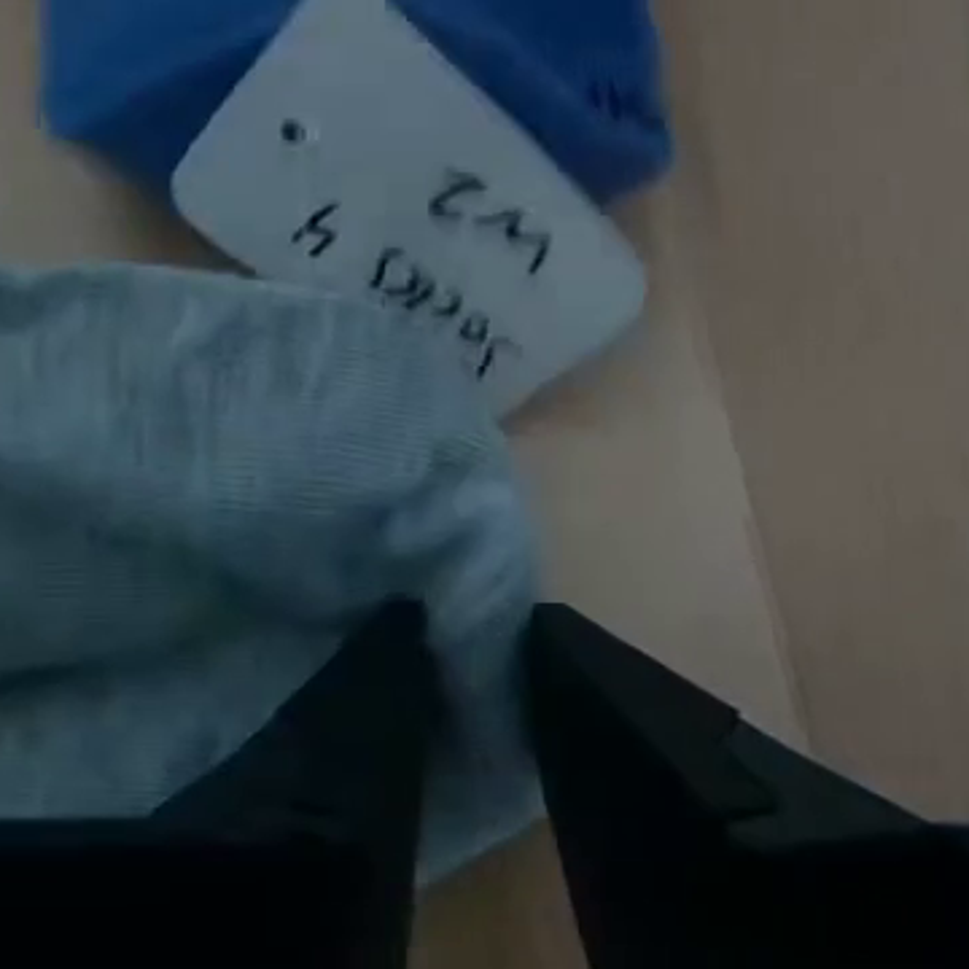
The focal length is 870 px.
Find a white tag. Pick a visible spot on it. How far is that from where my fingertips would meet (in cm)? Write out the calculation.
Where the fingertips would meet: at (472, 637), depth ≈ 10.9 cm
White tag: at (364, 178), depth ≈ 10.3 cm
Ahead = object depth − fingertip depth = 10.3 − 10.9 = -0.6 cm
Right of the fingertips ≈ -1.3 cm
Down from the fingertips ≈ -5.5 cm
Straight-line distance = √(ahead² + right² + down²) = √((-0.6)² + (-1.3)² + (-5.5)²) = 5.7 cm
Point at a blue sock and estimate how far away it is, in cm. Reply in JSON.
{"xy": [154, 82], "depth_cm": 10.7}
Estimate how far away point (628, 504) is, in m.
0.12
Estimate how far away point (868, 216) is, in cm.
12.6
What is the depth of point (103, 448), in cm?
10.1
